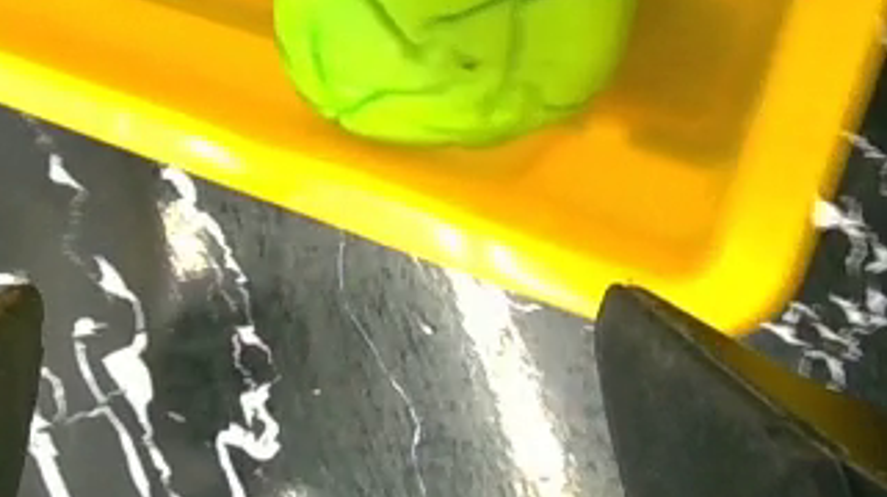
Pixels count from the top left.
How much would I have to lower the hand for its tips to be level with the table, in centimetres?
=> around 11.1 centimeters
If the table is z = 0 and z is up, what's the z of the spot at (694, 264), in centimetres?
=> around 6.1 centimeters
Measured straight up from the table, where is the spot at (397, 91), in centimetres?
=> around 6.4 centimeters
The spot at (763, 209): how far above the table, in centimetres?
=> around 6.2 centimeters
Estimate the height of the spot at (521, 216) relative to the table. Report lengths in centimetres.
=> around 5.8 centimeters
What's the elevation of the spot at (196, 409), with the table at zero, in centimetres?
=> around 0.0 centimeters
